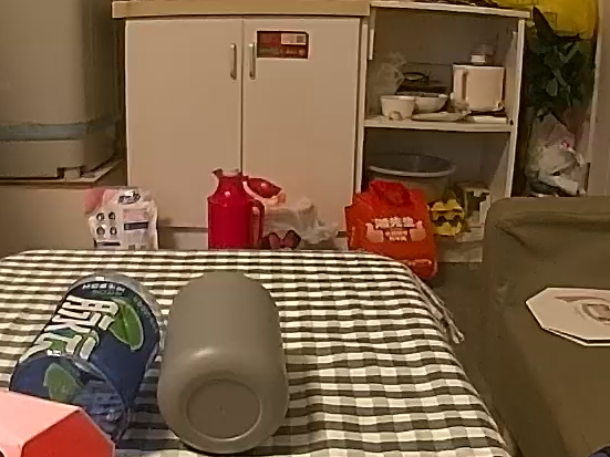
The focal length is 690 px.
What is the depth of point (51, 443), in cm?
27.0
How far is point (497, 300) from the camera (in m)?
1.082
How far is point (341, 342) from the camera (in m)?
0.485
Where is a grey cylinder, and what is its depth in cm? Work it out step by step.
Location: (226, 394)
Edges: (162, 361), (283, 361)
Apparent span = 283 - 162 = 121 px
Real span ≈ 6.3 cm
Depth = focal length · real span / apparent span = 690 · 6.3 / 121 = 35.9 cm
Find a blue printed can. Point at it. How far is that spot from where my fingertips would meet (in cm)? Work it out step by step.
Where the fingertips would meet: at (304, 435), depth ≈ 12.9 cm
Blue printed can: at (90, 360), depth ≈ 32.5 cm
Ahead = object depth - fingertip depth = 32.5 - 12.9 = 19.6 cm
Right of the fingertips ≈ -10.4 cm
Down from the fingertips ≈ 1.9 cm
Straight-line distance = √(ahead² + right² + down²) = √(19.6² + (-10.4)² + 1.9²) = 22.3 cm
